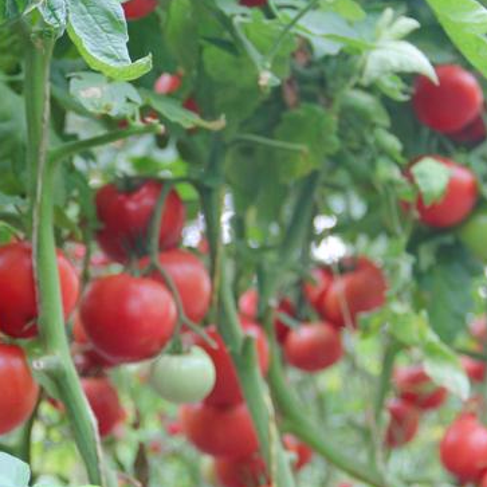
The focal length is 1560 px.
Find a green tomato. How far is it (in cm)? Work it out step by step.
Position in the image: (183, 376)
Endpoints: (150, 380), (213, 370)
Size in the image = √((213 - 150)² + (380 - 370)²) = 64 px
True size ≈ 5.4 cm
Depth = focal length × true size / size in the image = 1560 × 5.4 / 64 = 131.6 cm
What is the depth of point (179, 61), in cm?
125.0
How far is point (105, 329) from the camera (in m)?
1.288
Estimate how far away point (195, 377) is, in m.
1.329
